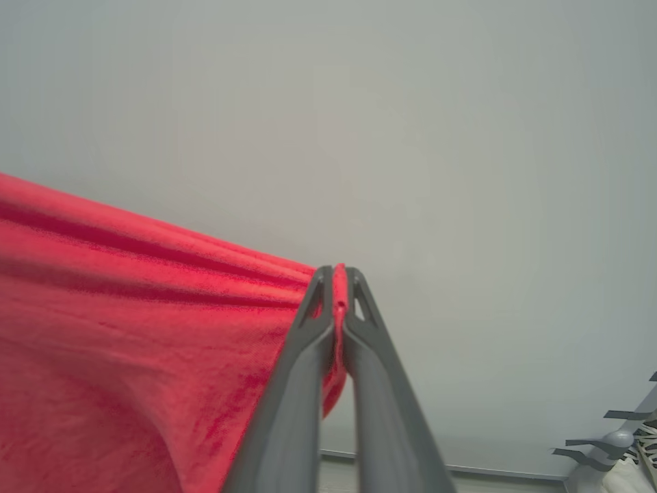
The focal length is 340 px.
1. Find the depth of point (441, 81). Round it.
I'd estimate 31 cm.
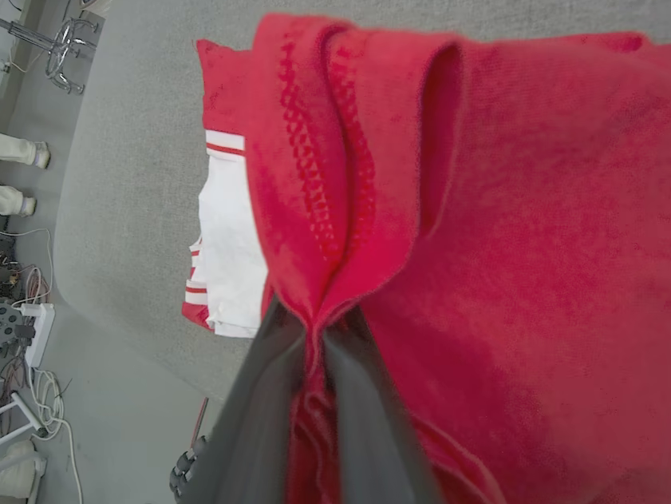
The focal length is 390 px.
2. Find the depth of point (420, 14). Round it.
I'd estimate 20 cm.
